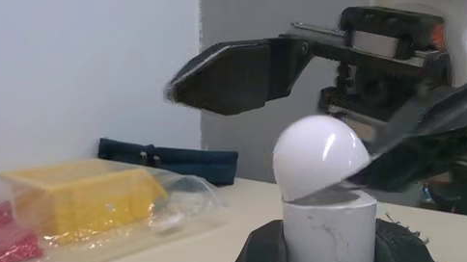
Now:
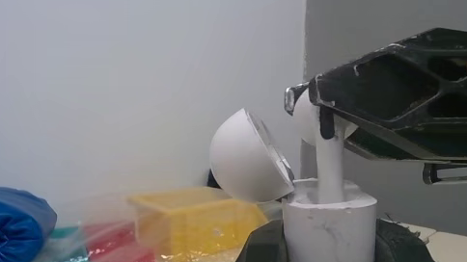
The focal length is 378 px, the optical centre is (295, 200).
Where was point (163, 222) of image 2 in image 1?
[44, 201]
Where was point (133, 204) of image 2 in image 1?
[6, 181]
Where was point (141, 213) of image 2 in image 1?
[17, 191]
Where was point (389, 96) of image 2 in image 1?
moved
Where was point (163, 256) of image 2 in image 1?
[46, 237]
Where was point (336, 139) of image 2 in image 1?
moved
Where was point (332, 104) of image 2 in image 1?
moved
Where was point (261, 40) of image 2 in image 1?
out of view
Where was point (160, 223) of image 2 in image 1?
[41, 202]
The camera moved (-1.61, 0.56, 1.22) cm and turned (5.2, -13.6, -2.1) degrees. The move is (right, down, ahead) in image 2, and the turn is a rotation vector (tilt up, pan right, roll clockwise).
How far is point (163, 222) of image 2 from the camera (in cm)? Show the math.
Match in image 1: (44, 201)
Lens distortion: small
Corrected for the turn = (44, 201) rotated by (-5.2, 13.6, 2.1) degrees = (157, 227)
Shift in x = 157 − 163 = -6 px, too small to triangulate
Depth ≈ 49.7 cm
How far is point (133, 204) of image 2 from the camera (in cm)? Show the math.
Match in image 1: (6, 181)
Lens distortion: small
Corrected for the turn = (6, 181) rotated by (-5.2, 13.6, 2.1) degrees = (129, 208)
Shift in x = 129 − 133 = -4 px, too small to triangulate
Depth ≈ 55.4 cm
